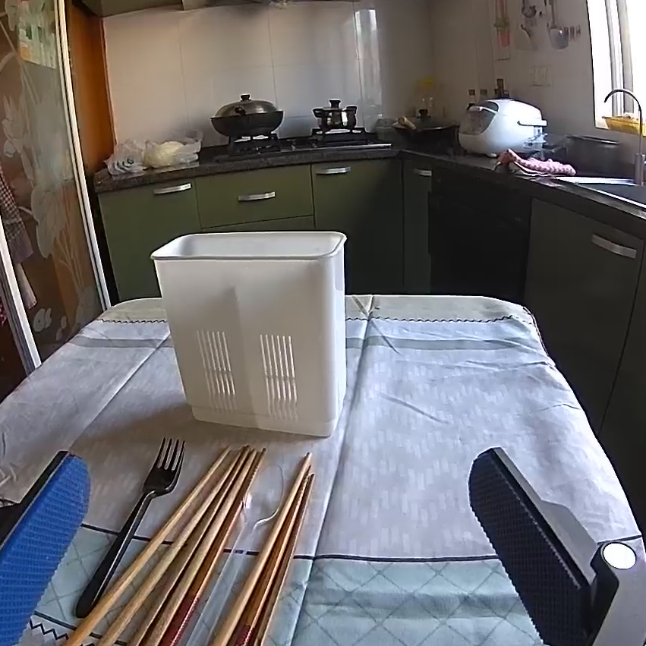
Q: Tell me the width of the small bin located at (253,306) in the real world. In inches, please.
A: 5.4 in
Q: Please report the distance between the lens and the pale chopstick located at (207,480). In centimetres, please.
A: 34.4 cm
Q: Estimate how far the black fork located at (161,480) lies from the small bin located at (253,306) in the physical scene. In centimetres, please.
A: 15.4 cm
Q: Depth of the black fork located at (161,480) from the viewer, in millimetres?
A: 345 mm
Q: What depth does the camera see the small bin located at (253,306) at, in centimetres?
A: 33.6 cm
